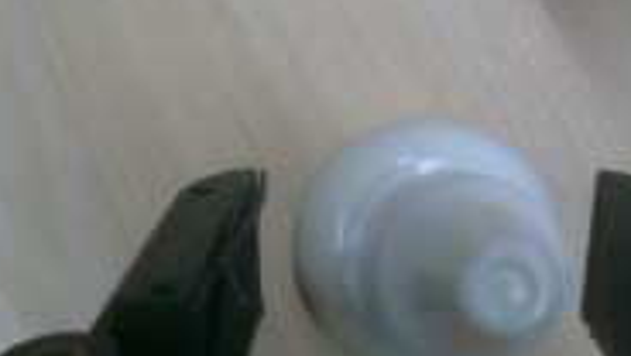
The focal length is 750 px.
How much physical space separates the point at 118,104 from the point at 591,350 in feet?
0.312

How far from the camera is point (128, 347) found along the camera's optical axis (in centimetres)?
7.0

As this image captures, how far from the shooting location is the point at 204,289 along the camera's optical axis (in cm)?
7.3

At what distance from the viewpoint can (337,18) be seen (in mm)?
133

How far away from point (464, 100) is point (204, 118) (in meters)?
0.046

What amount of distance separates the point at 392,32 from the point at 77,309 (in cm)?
7.4

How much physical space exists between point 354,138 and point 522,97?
0.031 meters

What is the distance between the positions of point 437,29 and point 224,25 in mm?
38

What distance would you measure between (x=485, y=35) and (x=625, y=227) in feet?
0.180

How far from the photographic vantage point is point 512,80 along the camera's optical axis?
0.435ft

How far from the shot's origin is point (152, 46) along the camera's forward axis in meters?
0.133

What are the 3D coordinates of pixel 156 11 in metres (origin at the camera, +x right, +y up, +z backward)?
(-0.028, 0.029, -0.133)

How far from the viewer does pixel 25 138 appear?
5.23 inches

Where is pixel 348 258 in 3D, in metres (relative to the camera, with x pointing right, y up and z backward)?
(0.005, -0.013, -0.119)

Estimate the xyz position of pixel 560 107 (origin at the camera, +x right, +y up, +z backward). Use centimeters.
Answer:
(4.4, 1.3, -13.2)

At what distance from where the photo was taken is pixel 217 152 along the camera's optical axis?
13.3cm

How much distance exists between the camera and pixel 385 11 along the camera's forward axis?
133 millimetres

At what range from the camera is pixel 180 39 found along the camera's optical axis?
5.23 inches
